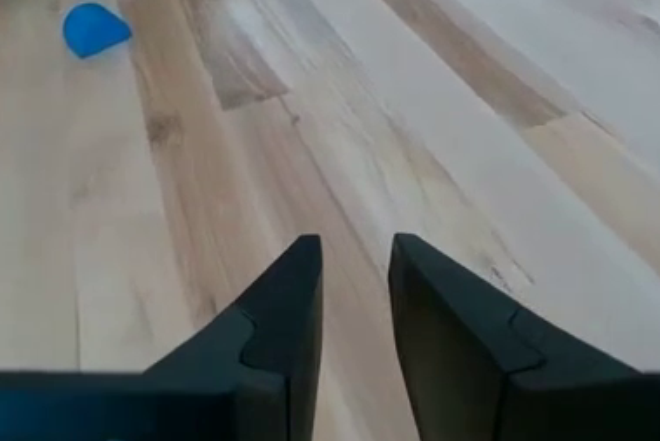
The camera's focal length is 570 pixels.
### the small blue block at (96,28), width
0.038 m.

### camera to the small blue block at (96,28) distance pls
0.379 m.

